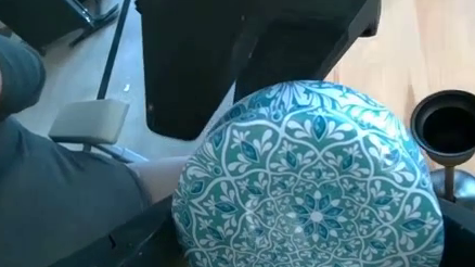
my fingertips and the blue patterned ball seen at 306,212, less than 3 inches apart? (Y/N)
Y.
